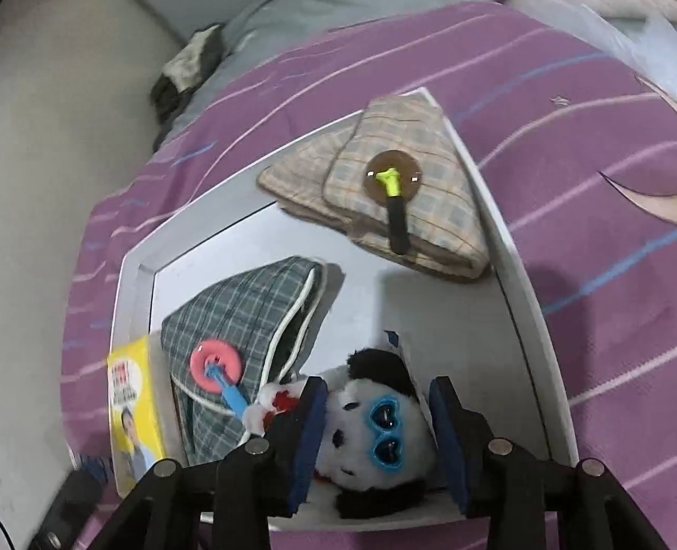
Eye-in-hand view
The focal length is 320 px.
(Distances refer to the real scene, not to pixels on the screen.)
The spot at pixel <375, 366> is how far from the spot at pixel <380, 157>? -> My estimate is 8.6 centimeters.
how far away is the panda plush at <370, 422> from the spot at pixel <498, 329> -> About 6.6 centimeters apart.
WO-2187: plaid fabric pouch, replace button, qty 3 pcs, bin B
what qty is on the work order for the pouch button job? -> The work order lists 3 pcs.
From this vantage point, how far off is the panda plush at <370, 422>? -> Maybe 10.2 centimeters.
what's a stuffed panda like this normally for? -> play, cuddling or decoration
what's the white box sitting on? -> It's sitting on a purple fabric with white and blue stripes.
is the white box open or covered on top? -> open on top
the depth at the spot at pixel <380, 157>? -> Somewhere near 12.8 centimeters.
